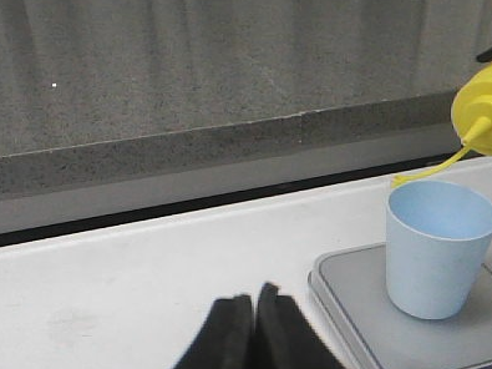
> Please work out how wide the cup is. Tell me briefly.
Something like 67 millimetres.
> What would the cup measure tip to tip? Answer in a sentence.
That's around 102 millimetres.
> How far is the cup from me, looking through this camera? Tell me briefly.
Roughly 463 millimetres.
